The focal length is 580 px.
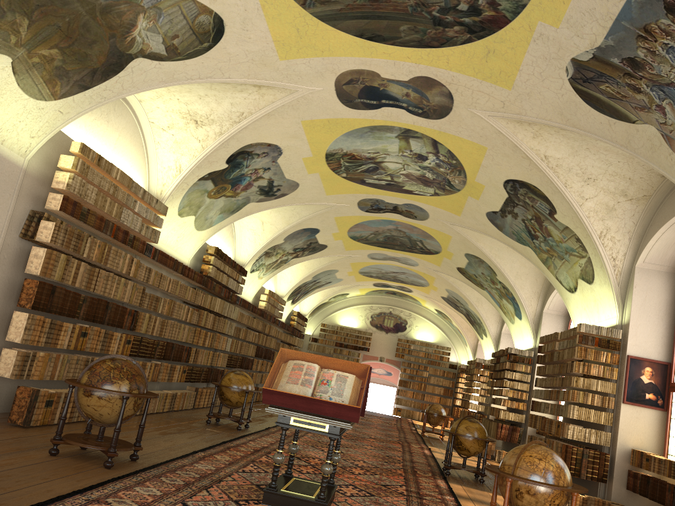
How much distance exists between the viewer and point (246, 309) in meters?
22.8

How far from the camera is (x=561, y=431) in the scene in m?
12.5

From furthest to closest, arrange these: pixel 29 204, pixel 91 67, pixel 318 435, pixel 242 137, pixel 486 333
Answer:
pixel 486 333 > pixel 318 435 > pixel 242 137 > pixel 29 204 > pixel 91 67

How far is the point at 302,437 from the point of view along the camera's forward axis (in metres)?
15.2

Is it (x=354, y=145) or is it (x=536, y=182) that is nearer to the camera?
(x=536, y=182)

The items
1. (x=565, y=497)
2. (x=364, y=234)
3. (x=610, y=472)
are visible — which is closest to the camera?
(x=565, y=497)

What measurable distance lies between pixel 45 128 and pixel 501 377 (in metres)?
16.5

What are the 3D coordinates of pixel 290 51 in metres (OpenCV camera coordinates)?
(-0.86, -3.87, 10.60)

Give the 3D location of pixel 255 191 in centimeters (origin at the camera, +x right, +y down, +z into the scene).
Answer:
(-235, -210, 1675)

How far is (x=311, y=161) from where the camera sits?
15685 mm

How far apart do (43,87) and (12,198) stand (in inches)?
72.9

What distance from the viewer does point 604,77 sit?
8601 millimetres

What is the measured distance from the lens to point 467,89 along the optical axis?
429 inches

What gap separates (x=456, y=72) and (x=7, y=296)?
8.68 m

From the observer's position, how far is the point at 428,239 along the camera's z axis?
22137mm

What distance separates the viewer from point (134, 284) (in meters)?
12.9

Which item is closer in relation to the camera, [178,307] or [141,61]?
[141,61]

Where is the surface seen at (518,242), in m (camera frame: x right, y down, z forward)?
(5.19, -0.63, 16.77)

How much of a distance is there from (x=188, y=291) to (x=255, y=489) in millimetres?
8903

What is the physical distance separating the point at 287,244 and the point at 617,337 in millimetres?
13299

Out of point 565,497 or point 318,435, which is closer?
point 565,497

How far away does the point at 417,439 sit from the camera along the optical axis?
849 inches

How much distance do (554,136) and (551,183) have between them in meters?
1.42
